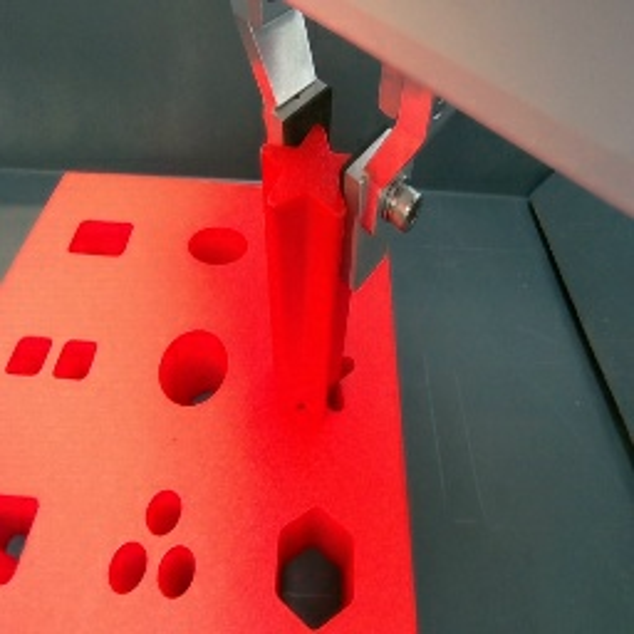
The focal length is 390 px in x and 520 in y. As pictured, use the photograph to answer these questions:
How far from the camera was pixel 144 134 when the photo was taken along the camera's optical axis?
0.336 metres

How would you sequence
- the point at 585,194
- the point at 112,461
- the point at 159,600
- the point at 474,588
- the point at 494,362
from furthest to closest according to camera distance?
the point at 585,194 > the point at 494,362 > the point at 474,588 > the point at 112,461 > the point at 159,600

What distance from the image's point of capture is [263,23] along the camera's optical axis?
0.371 ft

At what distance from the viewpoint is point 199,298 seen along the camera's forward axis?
22.4 centimetres

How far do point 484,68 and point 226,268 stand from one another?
7.50 inches

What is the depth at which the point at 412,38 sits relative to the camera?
68 millimetres

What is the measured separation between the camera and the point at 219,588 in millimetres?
154

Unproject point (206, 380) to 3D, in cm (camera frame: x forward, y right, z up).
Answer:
(23.2, -6.2, -2.9)

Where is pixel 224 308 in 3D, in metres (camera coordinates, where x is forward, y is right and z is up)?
(0.221, -0.049, 0.004)

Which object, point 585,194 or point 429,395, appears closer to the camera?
point 429,395

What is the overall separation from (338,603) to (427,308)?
6.64 inches

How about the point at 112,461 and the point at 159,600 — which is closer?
the point at 159,600

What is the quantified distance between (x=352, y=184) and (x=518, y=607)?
7.68 inches

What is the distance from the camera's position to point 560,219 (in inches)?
12.73

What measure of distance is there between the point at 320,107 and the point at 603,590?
0.237 meters

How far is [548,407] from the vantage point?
25.8cm

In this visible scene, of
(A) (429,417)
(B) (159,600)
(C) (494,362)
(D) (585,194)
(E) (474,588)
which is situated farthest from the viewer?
(D) (585,194)

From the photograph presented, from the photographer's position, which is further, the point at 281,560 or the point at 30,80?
the point at 30,80

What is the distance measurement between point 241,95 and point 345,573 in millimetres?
277

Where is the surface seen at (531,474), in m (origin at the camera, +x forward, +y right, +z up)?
(0.235, 0.136, -0.073)

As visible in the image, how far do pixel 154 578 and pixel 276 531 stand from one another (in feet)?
0.164

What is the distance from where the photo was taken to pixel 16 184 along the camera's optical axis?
0.339m

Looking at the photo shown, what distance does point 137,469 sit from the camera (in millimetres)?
175
